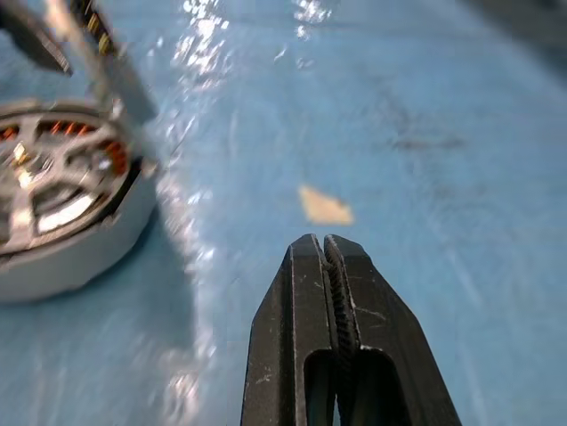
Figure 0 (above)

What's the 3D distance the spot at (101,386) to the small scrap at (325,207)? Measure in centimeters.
12.4 cm

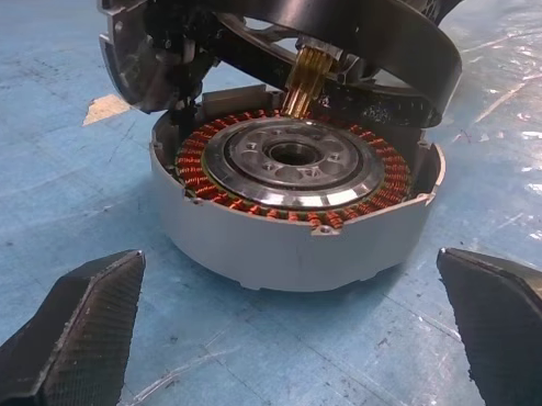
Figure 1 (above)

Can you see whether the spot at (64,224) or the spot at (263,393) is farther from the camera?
the spot at (64,224)

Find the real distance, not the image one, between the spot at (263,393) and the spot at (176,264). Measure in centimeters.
5.3 cm

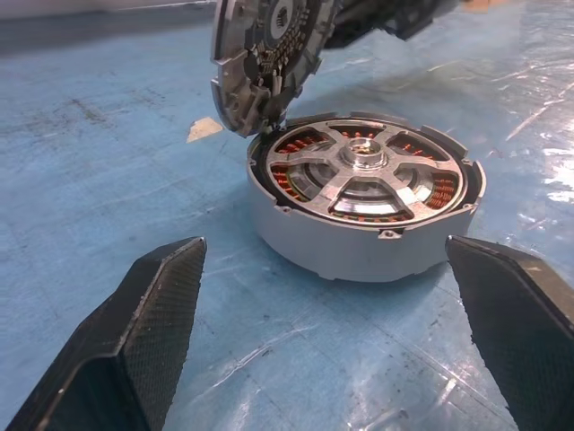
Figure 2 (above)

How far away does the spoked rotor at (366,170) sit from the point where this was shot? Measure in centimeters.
13.6 cm

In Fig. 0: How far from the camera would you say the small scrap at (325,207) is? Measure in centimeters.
18.4 cm

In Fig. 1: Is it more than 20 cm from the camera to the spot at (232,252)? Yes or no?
no

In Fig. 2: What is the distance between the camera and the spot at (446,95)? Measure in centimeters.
29.1 cm

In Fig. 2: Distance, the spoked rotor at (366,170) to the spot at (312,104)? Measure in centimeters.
15.4 cm

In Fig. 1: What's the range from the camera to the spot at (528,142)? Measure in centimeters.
22.4 cm

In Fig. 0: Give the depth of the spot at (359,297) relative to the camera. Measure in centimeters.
6.9 cm

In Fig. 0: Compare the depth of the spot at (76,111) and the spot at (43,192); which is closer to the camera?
the spot at (43,192)

